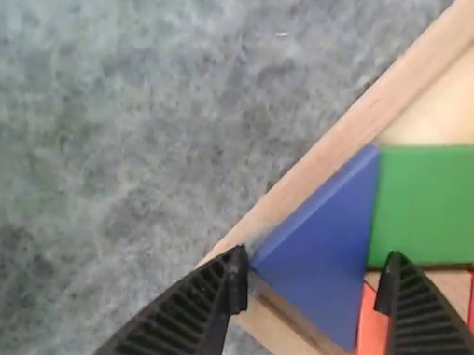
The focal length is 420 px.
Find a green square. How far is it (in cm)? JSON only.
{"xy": [427, 216], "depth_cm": 13.3}
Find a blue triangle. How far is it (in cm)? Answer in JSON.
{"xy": [312, 258], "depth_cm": 13.1}
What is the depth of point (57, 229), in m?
0.134
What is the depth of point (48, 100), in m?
0.127
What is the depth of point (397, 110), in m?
0.131
